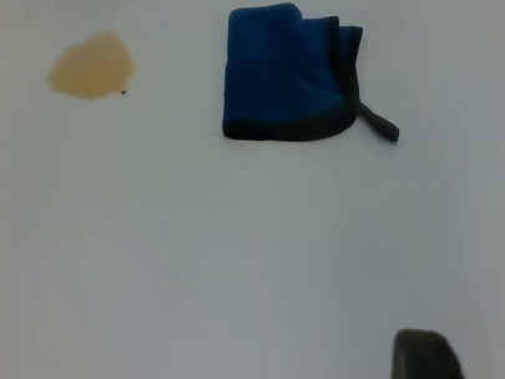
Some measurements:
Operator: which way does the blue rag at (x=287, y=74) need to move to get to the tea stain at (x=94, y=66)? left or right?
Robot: Left
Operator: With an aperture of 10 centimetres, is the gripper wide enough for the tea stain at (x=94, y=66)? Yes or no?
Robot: Yes
